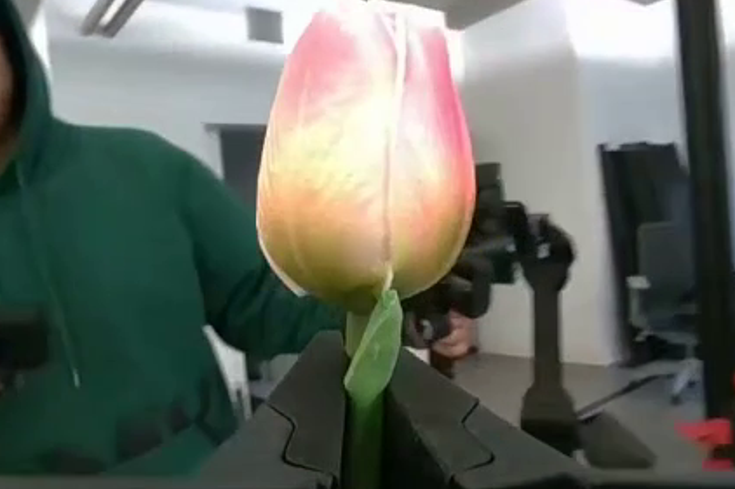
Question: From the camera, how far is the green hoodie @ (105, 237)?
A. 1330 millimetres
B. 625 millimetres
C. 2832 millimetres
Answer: B

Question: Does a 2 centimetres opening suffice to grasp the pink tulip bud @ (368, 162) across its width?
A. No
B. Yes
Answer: A

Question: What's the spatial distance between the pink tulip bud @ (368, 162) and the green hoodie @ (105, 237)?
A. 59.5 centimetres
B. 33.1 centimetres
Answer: A

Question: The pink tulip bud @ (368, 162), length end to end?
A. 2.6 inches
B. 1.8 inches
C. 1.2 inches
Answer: B

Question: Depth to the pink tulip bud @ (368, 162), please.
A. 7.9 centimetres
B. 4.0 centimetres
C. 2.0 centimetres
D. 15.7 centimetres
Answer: A

